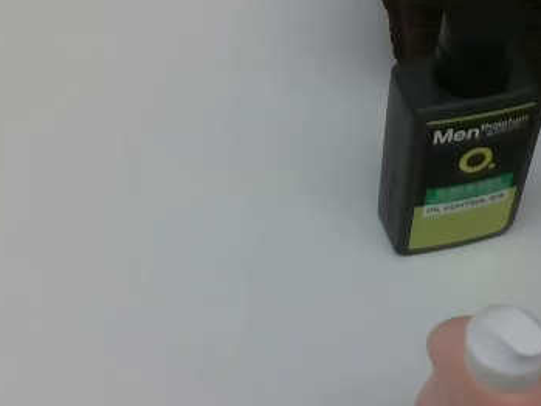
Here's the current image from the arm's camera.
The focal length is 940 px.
Please tell me whether the point at [487, 143] or the point at [289, 50] is farther from the camera. the point at [289, 50]
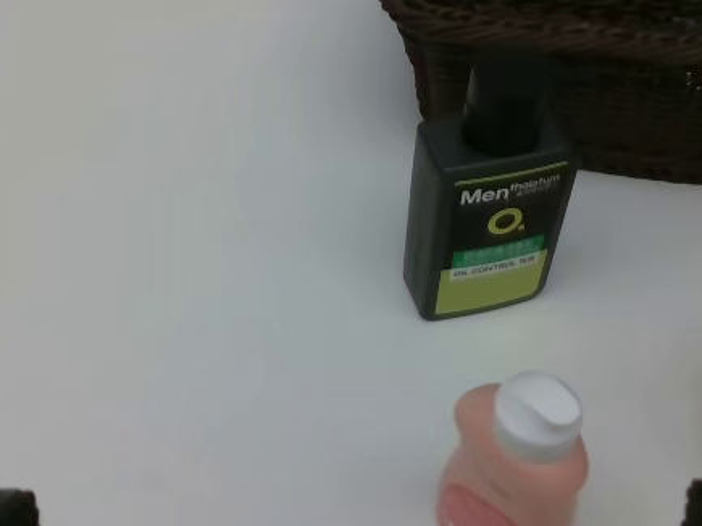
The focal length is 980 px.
Please tell me whether the point at [150, 31] or the point at [601, 386] is farther from the camera. the point at [150, 31]
